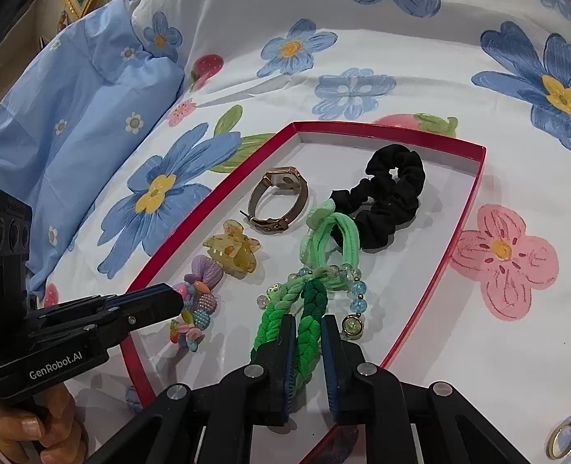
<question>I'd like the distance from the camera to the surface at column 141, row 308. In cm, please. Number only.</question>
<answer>13.0</answer>
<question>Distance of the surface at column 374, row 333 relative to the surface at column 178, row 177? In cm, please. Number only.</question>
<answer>31.8</answer>
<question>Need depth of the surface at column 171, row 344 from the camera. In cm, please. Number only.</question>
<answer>17.4</answer>
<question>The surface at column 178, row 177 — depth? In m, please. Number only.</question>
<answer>0.329</answer>
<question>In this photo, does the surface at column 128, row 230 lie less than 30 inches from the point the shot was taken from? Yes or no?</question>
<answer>Yes</answer>
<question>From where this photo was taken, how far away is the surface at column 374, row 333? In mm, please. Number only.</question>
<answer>121</answer>
